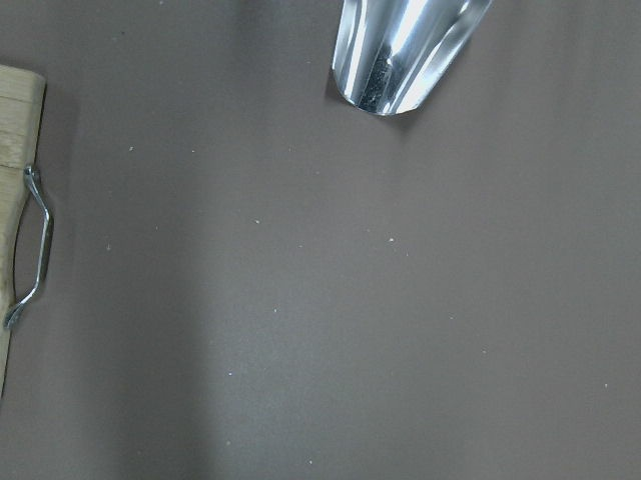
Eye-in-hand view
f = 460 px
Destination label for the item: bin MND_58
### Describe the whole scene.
A plain, dull surface with scattered pale specks fills most of the view. A shiny, curved metal piece enters from the top, and a light wooden piece with a bent metal wire attached lies along the left edge.

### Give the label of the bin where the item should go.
MND_58

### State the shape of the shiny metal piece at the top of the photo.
A curved trough with a rounded end

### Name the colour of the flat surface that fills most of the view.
Dark grey-brown

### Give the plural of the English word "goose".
Geese

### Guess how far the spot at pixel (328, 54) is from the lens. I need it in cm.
34.0

